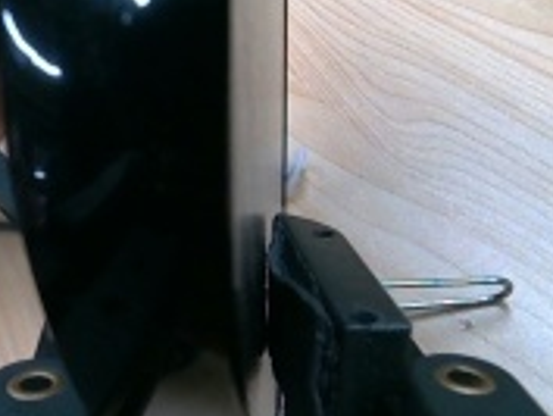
**Question:** Tell me the distance from the viewpoint to the spot at pixel 151,326. I need it in millimeters. A rough figure will do.
**Answer:** 56

**Question:** Taking the spot at pixel 98,276 as the reference, how far behind it is the spot at pixel 435,123 in depth? I need it in millimeters. A rough figure will do.
**Answer:** 236

**Question:** Would the spot at pixel 532,229 be farther from the viewpoint than the spot at pixel 370,355?
**Answer:** yes

**Question:** How much distance lies between the spot at pixel 460,7 and the spot at pixel 532,229, point to point? I need it in millimeters. A rough figure will do.
**Answer:** 126

**Question:** Looking at this photo, what's the depth of the spot at pixel 460,7? I need it in millimeters. A rough figure will do.
**Answer:** 329

**Question:** camera to the spot at pixel 348,383 distance pls
I need it in millimeters. A rough figure will do.
**Answer:** 76

